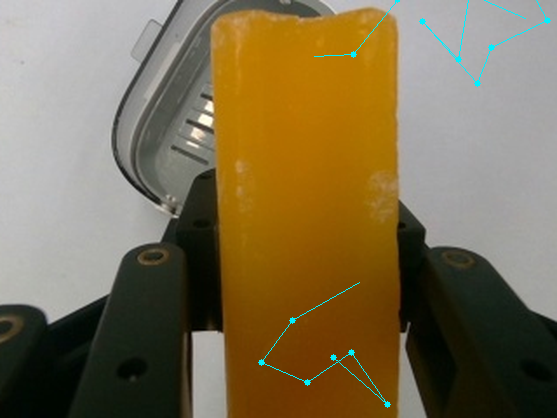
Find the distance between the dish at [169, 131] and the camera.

~201 millimeters

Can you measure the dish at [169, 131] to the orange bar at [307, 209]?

~149 millimeters

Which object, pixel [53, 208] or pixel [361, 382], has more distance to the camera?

Pixel [53, 208]

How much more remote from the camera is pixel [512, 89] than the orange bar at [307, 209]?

~157 millimeters

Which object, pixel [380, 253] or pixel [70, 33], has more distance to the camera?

Pixel [70, 33]

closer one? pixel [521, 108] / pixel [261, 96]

Pixel [261, 96]

